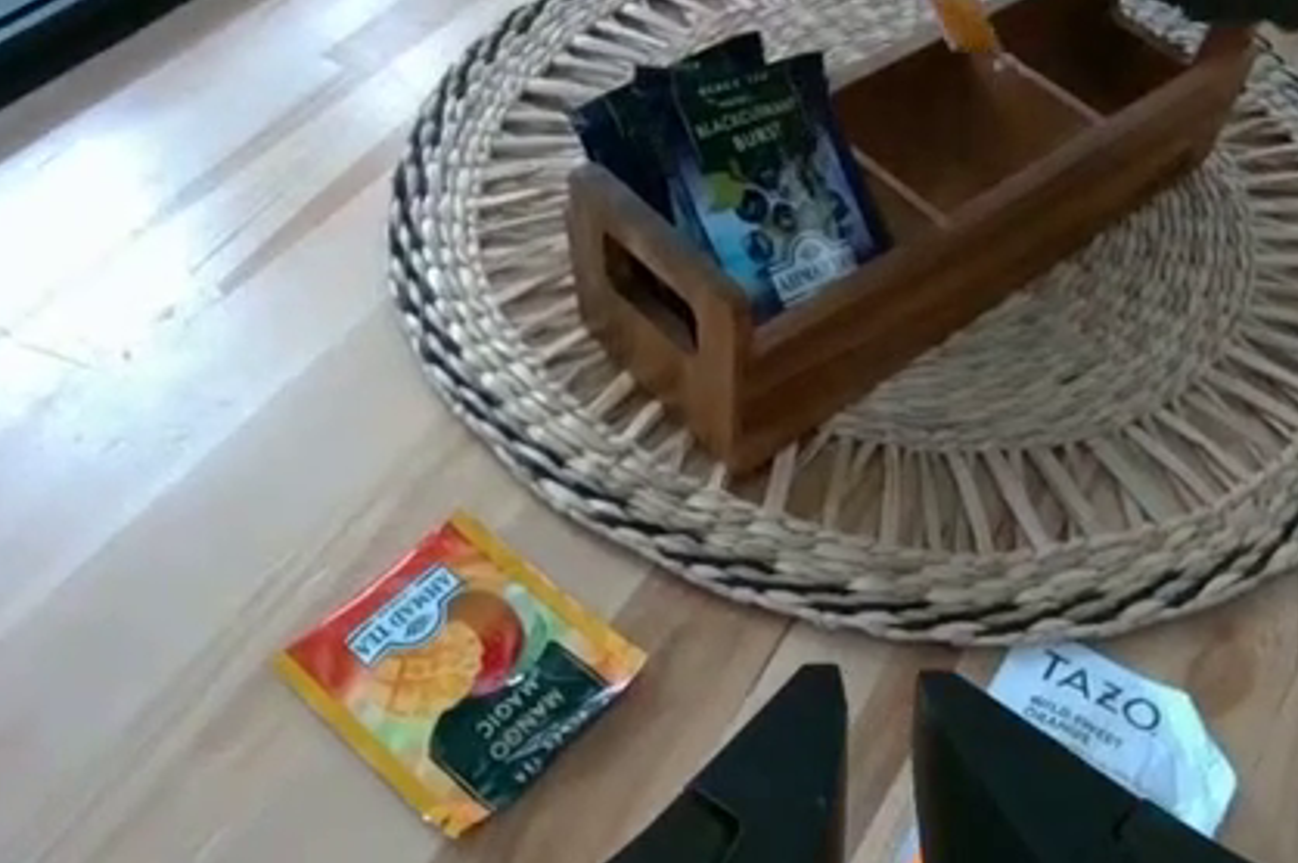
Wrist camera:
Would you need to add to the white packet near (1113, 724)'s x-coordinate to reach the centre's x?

no

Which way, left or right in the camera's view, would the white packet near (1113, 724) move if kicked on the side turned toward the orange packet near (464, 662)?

right

